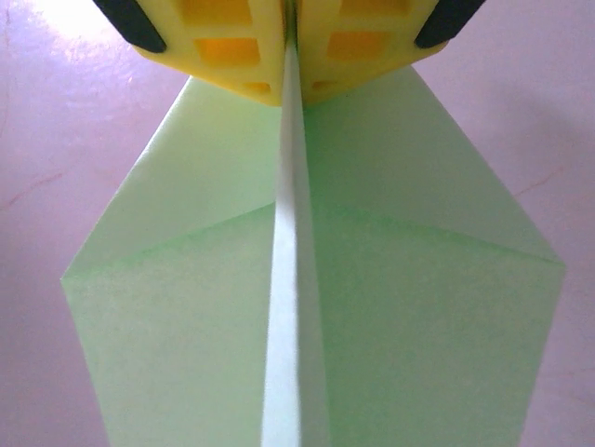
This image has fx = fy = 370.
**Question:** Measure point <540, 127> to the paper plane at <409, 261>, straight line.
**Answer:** It comes to 0.067 meters.

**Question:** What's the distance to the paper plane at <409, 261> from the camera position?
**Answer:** I'd estimate 0.072 meters.

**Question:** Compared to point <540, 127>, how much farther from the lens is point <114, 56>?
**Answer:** Point <114, 56> is farther by 0.052 meters.

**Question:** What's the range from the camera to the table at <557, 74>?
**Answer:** 0.107 meters or so.

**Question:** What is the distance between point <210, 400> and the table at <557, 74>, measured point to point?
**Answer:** roughly 0.129 meters

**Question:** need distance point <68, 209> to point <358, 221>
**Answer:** About 0.120 meters apart.

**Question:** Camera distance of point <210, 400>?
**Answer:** Maybe 0.074 meters.

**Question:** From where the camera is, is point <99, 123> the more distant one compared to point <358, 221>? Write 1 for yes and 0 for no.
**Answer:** 1

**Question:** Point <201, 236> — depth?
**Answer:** I'd estimate 0.079 meters.

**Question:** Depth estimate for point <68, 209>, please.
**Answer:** Point <68, 209> sits about 0.139 meters away.

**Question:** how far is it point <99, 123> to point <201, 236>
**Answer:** 0.100 meters or so.

